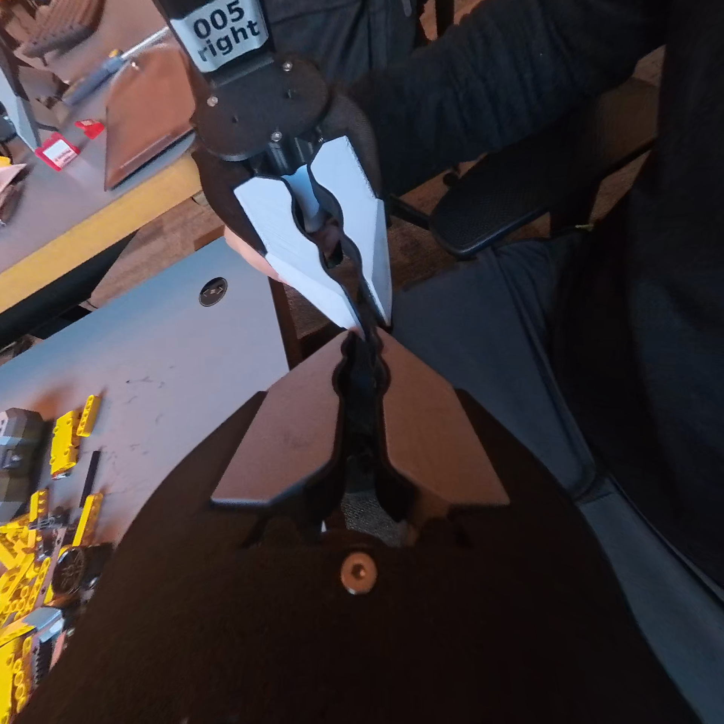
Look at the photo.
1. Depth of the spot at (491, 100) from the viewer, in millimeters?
240 mm
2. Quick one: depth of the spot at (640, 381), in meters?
0.168 m
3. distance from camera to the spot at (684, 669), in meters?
0.179 m
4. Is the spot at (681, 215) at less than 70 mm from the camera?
No
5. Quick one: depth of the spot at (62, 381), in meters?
0.339 m
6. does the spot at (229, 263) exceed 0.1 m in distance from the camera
Yes
